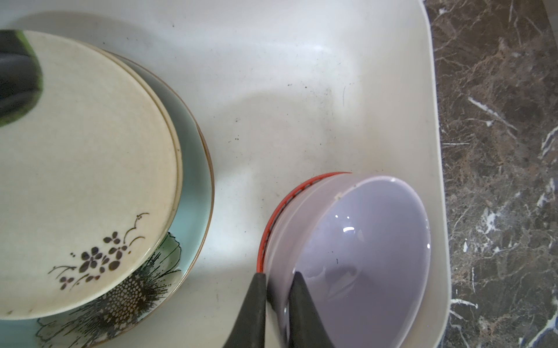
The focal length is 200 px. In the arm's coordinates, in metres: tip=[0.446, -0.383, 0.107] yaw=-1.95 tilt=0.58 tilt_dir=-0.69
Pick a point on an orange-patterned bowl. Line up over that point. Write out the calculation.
Orange-patterned bowl: at (363, 255)
Where the gripper would land: (274, 286)
Offset right in the image ≈ 0.073 m
Offset up in the image ≈ -0.001 m
Image right, in the arm's axes = (cos(yaw), sin(yaw)) = (cos(-1.95), sin(-1.95)) = (-0.370, -0.929)
Image up, in the arm's axes = (-sin(yaw), cos(yaw)) = (0.929, -0.370)
Move = offset right × image right + offset up × image up = 0.073 × (-0.370, -0.929) + (-0.001) × (0.929, -0.370) = (-0.028, -0.067) m
Goal = tip + move = (0.446, -0.383) + (-0.028, -0.067) = (0.418, -0.450) m
Distance to move = √((-0.028)² + (-0.067)²) = 0.073 m
Already lined up (within 0.02 m)? 0.073 ≥ 0.02, so no
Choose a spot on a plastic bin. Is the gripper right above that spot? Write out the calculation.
Plastic bin: at (301, 90)
Where the gripper would land: (274, 286)
Offset right in the image ≈ 0.043 m
Offset up in the image ≈ 0.136 m
Image right, in the arm's axes = (cos(yaw), sin(yaw)) = (cos(-1.95), sin(-1.95)) = (-0.370, -0.929)
Image up, in the arm's axes = (-sin(yaw), cos(yaw)) = (0.929, -0.370)
Move = offset right × image right + offset up × image up = 0.043 × (-0.370, -0.929) + 0.136 × (0.929, -0.370) = (0.110, -0.090) m
Goal = tip + move = (0.446, -0.383) + (0.110, -0.090) = (0.556, -0.473) m
Distance to move = √(0.110² + (-0.090)²) = 0.142 m
Lined up (within 0.02 m)? 0.142 ≥ 0.02, so no
